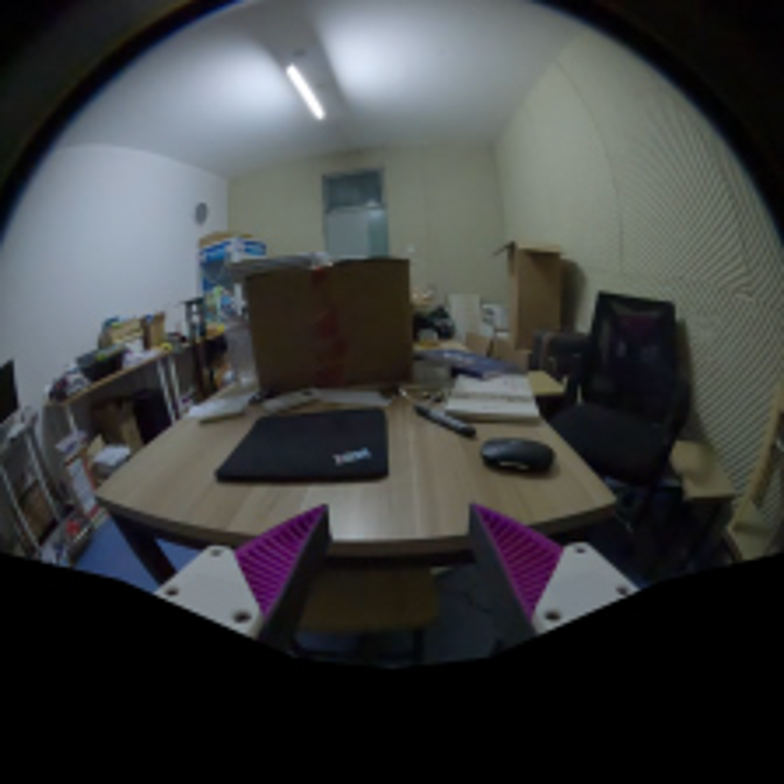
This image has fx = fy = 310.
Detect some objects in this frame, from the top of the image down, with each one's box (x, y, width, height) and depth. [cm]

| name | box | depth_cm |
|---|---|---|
| brown cardboard box | [500, 242, 64, 108] | 194.4 |
| brown cardboard box | [245, 259, 168, 137] | 72.3 |
| black office chair | [550, 294, 140, 231] | 101.9 |
| brown cardboard box | [144, 312, 20, 38] | 198.4 |
| brown cardboard box | [490, 336, 38, 35] | 248.6 |
| purple book | [416, 350, 106, 32] | 79.6 |
| open notebook | [444, 374, 95, 46] | 58.0 |
| black computer mouse | [480, 438, 73, 34] | 37.4 |
| wooden stool | [298, 567, 140, 95] | 45.2 |

